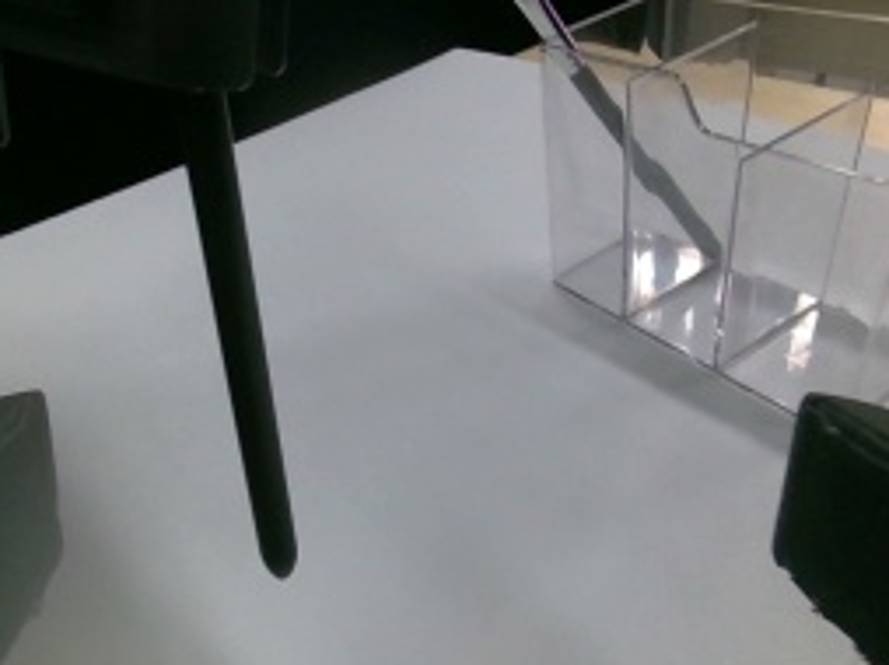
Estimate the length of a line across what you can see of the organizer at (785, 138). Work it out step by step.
Physical span ≈ 12.2 cm
Edges: (760, 394), (805, 11)
Span in the image = √((805 − 760)² + (394 − 11)²) = 386 px
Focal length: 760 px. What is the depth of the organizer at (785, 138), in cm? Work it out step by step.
Distance = focal length × physical span ÷ span in the image = 760 × 12.2 ÷ 386 = 24.0 cm
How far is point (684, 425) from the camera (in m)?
0.248
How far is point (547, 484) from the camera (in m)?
0.240
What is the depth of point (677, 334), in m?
0.267
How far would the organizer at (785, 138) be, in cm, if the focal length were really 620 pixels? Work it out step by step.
Distance = focal length × physical span ÷ span in the image = 620 × 12.2 ÷ 386 = 19.6 cm
